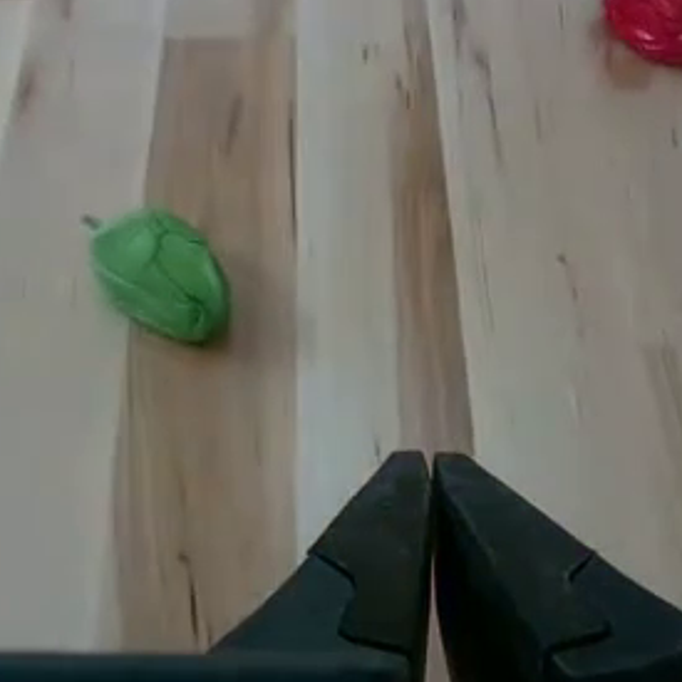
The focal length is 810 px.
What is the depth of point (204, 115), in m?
0.246
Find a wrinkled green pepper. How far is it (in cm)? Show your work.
Pixel: (159, 276)
Edge pixels: (147, 209), (173, 341)
Size in pixels = √((173 - 147)² + (341 - 209)²) = 135 px
True size ≈ 3.5 cm
Distance = focal length · true size / size in pixels = 810 · 3.5 / 135 = 21.0 cm
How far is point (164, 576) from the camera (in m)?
0.183
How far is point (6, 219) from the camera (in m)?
0.226
